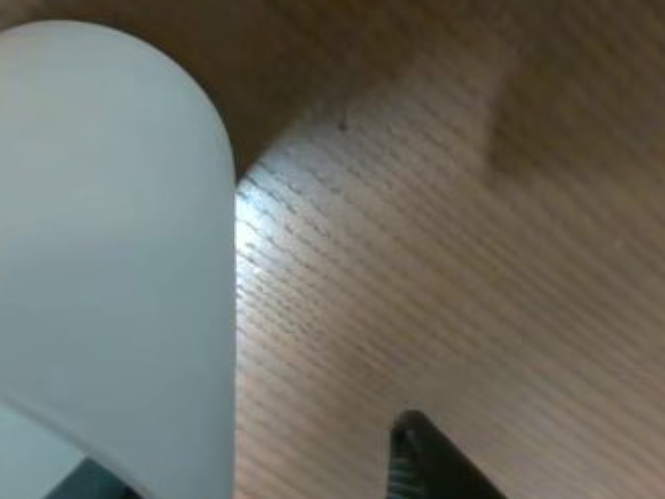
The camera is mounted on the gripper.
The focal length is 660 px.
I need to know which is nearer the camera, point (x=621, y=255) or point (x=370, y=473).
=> Point (x=621, y=255)
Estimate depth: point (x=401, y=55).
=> 11.7 cm
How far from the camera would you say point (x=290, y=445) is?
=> 18.5 cm
